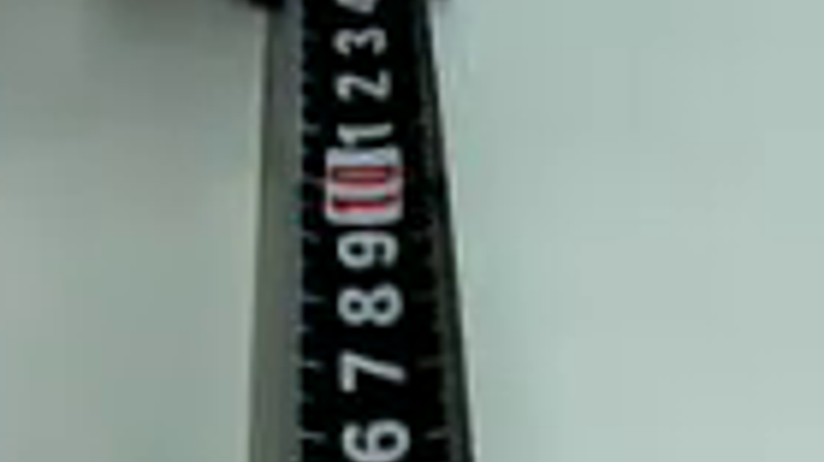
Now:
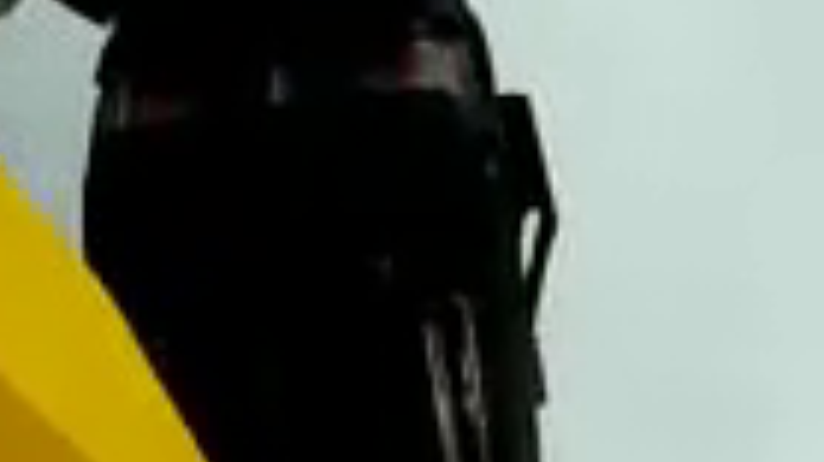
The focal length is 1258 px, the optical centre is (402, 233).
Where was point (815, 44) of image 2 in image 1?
out of view
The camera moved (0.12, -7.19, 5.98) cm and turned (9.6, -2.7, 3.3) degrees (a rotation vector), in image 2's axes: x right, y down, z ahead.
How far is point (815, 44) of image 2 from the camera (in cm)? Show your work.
Match in image 1: out of view, so can't triangulate
Depth by eye: about 25.6 cm
